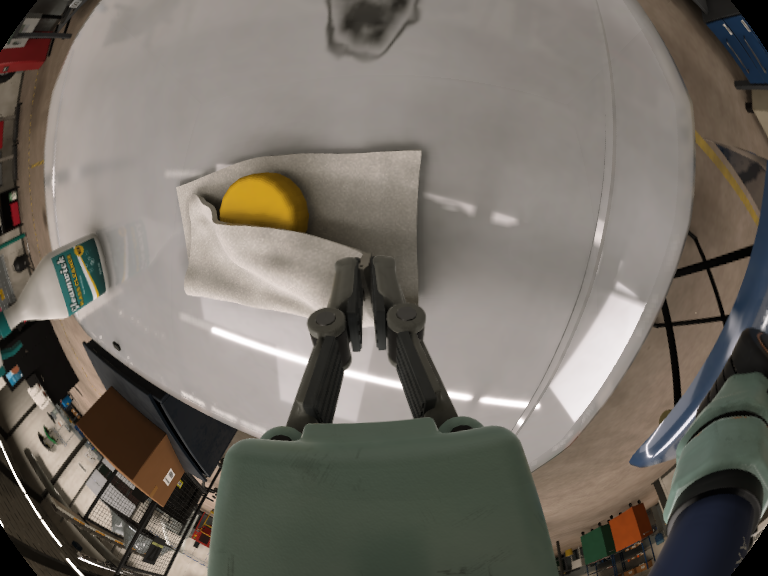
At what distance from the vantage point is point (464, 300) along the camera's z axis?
22.5 centimetres

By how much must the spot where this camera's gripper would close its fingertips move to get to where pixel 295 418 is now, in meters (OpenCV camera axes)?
(-0.019, 0.039, -0.061)

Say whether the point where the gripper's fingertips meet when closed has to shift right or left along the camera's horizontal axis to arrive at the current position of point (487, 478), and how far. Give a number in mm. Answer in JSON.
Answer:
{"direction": "right", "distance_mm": 29}

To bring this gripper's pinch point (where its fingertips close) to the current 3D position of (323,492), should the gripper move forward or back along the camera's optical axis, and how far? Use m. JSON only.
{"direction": "back", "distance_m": 0.095}

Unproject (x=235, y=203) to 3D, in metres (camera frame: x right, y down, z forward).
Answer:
(-0.111, -0.063, 0.176)

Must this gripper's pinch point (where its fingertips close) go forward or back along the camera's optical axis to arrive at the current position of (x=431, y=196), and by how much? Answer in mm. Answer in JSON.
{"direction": "forward", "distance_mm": 56}

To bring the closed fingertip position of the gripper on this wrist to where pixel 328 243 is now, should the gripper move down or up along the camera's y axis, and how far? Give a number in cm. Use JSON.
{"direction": "up", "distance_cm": 3.0}

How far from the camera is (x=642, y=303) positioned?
0.649 feet

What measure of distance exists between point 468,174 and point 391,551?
0.679ft

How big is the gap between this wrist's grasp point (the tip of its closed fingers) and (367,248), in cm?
8.3

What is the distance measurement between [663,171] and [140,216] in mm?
571

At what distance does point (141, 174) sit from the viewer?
0.207 metres

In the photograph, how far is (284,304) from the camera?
0.747ft

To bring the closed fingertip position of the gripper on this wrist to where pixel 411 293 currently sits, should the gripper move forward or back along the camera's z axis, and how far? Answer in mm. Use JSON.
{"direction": "forward", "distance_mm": 86}

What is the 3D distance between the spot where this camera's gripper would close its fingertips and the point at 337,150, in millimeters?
119

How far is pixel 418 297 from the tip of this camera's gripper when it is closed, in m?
0.093

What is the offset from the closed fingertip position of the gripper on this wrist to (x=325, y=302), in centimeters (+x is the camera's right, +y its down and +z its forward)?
(-2.9, 0.8, 3.8)

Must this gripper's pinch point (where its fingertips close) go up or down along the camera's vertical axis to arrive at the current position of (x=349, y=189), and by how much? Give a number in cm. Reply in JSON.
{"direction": "up", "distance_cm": 7.6}

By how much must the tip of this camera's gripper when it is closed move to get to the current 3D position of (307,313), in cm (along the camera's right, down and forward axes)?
(-5.5, 2.0, 8.4)

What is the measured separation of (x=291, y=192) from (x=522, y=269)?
0.626 ft
